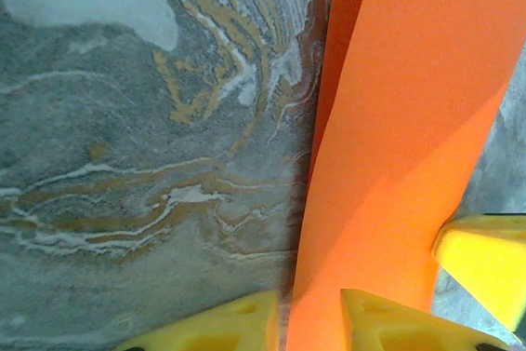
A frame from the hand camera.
With depth held fixed, what translation aligns the gripper with the thin bright orange paper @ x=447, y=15?

4.1 cm to the right, then 6.7 cm up

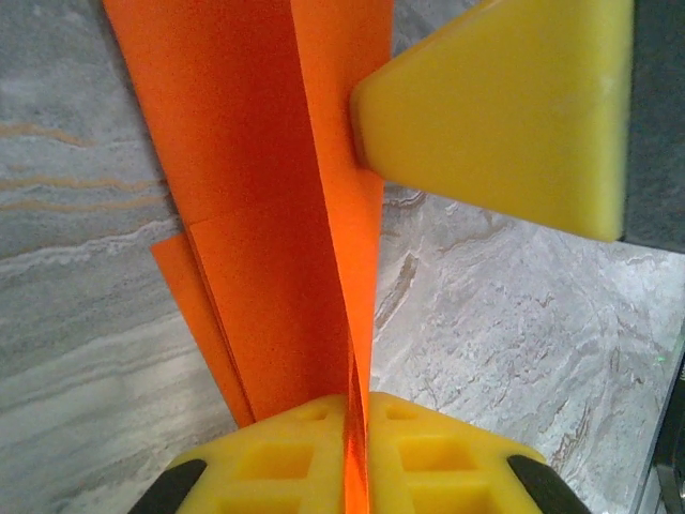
With depth held fixed, what translation aligns the gripper with the thin bright orange paper @ x=243, y=85?

2.2 cm to the left, then 6.7 cm up

